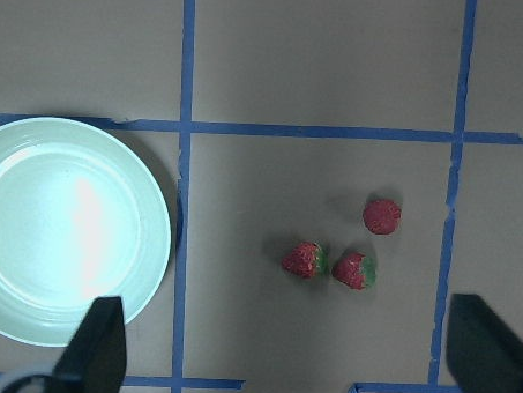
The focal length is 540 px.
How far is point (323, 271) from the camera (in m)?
0.478
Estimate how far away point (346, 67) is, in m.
0.455
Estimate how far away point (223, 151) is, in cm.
46.4
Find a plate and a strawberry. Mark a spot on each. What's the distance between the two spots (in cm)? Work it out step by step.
Plate: pixel (53, 221), depth ≈ 46.6 cm
Strawberry: pixel (304, 261), depth ≈ 45.3 cm
Difference in the image plane ≈ 21.7 cm
Depth difference = 46.6 - 45.3 = 1.3 cm
Distance = √(difference in the image plane² + depth difference²) = √(21.7² + 1.3²) = 21.7 cm
